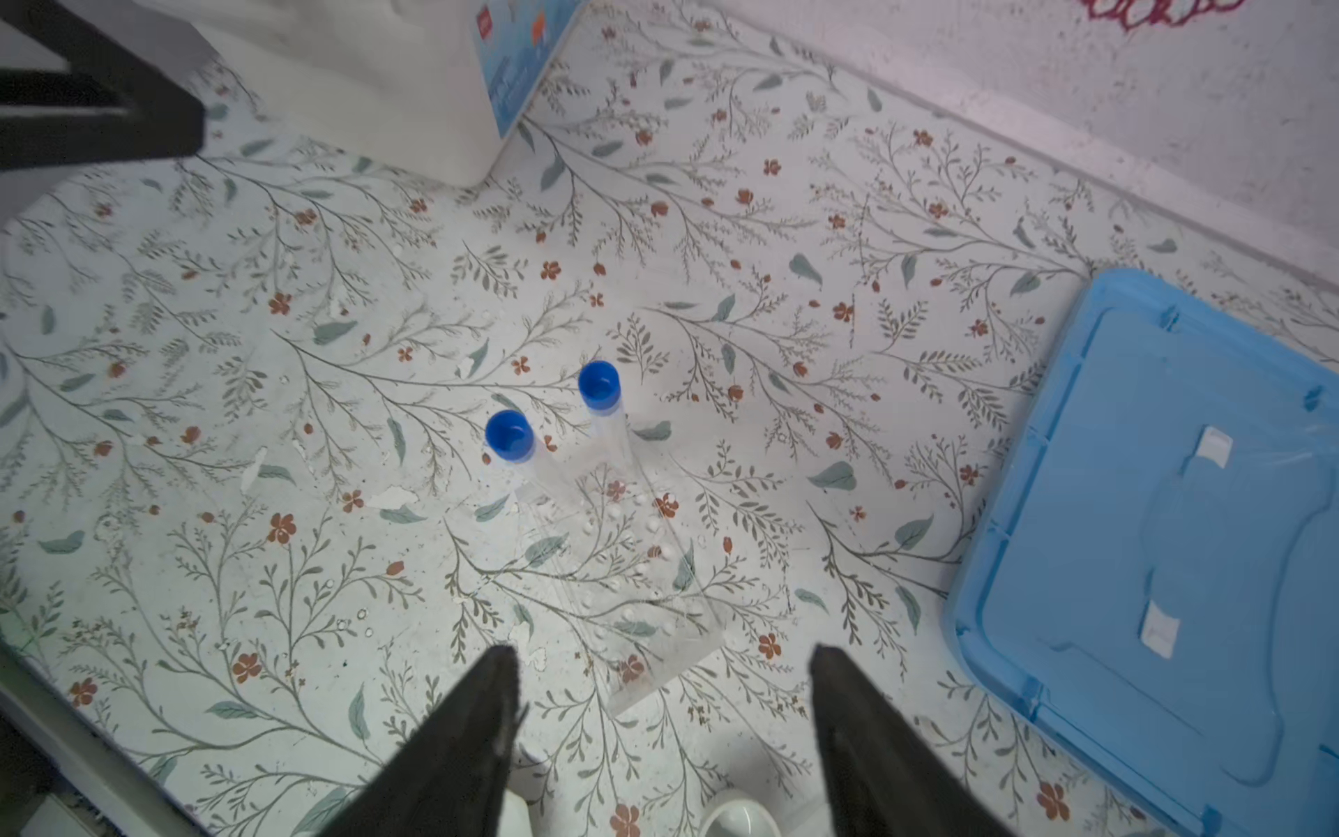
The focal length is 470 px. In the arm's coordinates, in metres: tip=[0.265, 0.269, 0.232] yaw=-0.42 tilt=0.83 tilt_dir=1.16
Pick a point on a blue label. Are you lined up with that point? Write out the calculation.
Blue label: pixel (518, 65)
Going straight down, the gripper lands at: (665, 620)
Gap right in the image ≈ -0.115 m
Gap up in the image ≈ 0.394 m
Image right, in the arm's axes = (cos(yaw), sin(yaw)) = (cos(-0.42), sin(-0.42)) = (0.913, -0.408)
Image up, in the arm's axes = (-sin(yaw), cos(yaw)) = (0.408, 0.913)
Move = gap right × image right + gap up × image up = -0.115 × (0.913, -0.408) + 0.394 × (0.408, 0.913) = (0.056, 0.407) m
New position = tip + move = (0.265, 0.269) + (0.056, 0.407) = (0.321, 0.676) m
Length of the move = √(0.056² + 0.407²) = 0.411 m
Lined up (within 0.02 m)? 0.411 ≥ 0.02, so no
